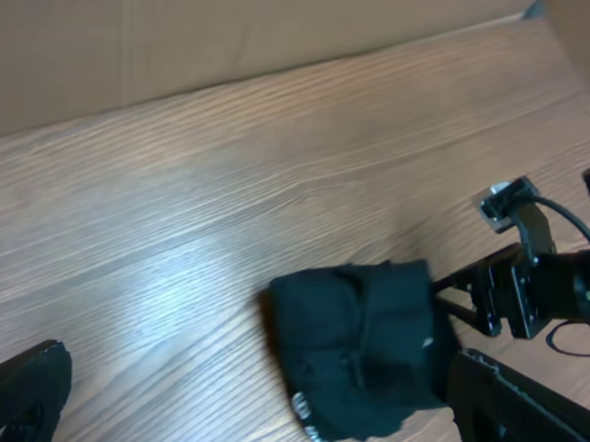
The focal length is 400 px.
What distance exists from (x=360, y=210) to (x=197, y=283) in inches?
8.99

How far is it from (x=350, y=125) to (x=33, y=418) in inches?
20.60

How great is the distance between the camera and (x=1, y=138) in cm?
38.0

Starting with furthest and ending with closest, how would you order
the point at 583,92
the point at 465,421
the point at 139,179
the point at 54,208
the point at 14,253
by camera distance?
the point at 583,92 > the point at 139,179 > the point at 54,208 > the point at 14,253 > the point at 465,421

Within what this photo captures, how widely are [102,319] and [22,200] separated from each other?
14.3 cm

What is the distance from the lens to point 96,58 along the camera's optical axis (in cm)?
34.2

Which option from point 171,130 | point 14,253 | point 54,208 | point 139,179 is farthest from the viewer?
point 171,130

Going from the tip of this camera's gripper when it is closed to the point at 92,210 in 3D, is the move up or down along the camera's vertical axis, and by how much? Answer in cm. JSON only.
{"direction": "up", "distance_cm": 4.5}

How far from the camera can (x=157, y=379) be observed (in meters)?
0.373

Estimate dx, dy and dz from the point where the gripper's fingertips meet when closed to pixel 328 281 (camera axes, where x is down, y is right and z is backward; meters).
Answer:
(0.027, 0.042, -0.308)

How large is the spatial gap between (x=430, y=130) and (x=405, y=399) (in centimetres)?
38.8

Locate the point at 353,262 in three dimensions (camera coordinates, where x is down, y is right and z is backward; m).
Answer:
(0.050, 0.070, -0.493)

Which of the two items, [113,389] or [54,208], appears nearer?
[113,389]

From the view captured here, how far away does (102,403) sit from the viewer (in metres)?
0.350

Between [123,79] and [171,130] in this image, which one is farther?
[171,130]

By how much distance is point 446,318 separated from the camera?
0.418 metres

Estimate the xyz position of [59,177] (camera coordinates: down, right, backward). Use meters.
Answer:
(-0.045, -0.243, -0.392)

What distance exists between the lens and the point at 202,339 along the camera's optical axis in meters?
0.400

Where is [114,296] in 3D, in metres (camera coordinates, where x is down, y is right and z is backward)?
(0.075, -0.178, -0.380)

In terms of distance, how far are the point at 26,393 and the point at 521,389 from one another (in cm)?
9.3

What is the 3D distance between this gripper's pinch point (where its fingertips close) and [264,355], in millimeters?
343

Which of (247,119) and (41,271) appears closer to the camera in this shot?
(41,271)

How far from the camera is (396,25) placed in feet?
1.905

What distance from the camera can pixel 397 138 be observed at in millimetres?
581

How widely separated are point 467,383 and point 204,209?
38.0cm

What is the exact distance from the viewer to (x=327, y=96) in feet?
1.820

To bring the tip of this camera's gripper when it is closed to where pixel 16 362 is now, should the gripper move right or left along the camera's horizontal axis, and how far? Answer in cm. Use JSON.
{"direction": "left", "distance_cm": 4.6}
